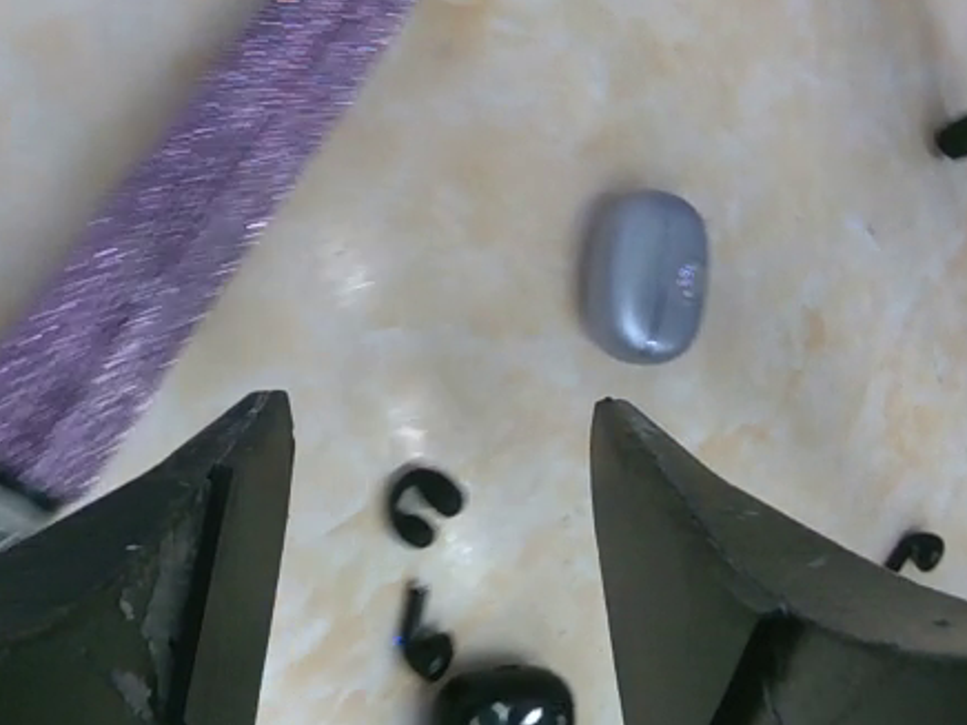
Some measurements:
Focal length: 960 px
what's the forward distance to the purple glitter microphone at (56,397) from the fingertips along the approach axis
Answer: Around 5.1 centimeters to go.
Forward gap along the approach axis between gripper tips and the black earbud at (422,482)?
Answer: About 7.8 centimeters.
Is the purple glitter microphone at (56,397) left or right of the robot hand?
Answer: left
